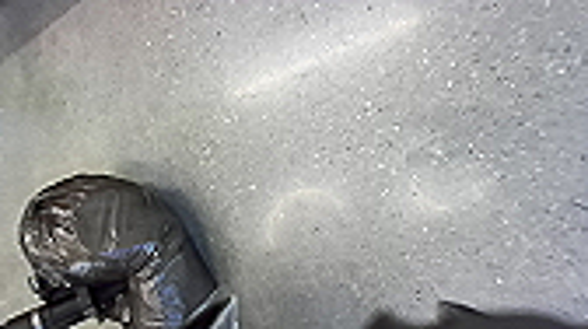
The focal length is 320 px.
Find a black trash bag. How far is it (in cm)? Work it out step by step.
Position in the image: (106, 236)
Opposite edges: (103, 285), (150, 191)
Size in pixels = sqrt((150 - 103)^2 + (285 - 191)^2) = 105 px
Actual size: about 16.8 cm
Distance from the camera = focal length * actual size / size in pixels = 320 * 16.8 / 105 = 51.2 cm
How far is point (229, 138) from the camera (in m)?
0.556
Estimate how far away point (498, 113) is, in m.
0.382
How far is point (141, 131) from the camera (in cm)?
66.3
